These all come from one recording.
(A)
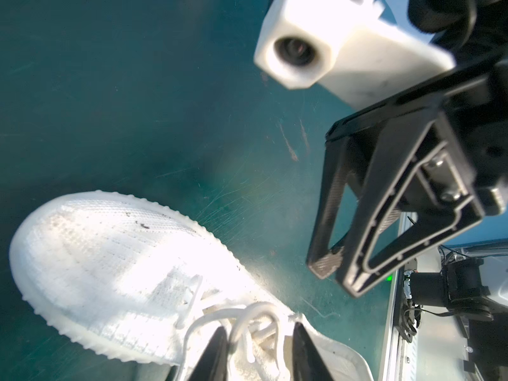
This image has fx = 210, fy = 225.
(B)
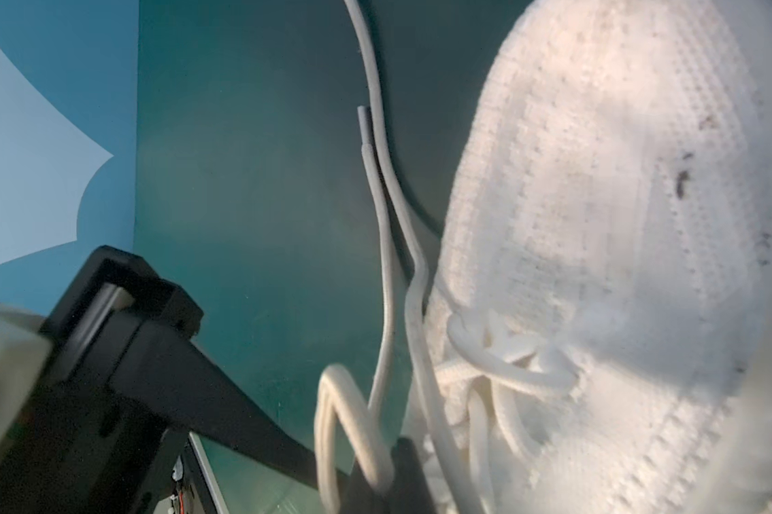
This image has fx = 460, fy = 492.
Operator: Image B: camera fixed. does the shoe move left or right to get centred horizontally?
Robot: left
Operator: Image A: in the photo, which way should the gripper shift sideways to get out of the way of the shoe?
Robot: right
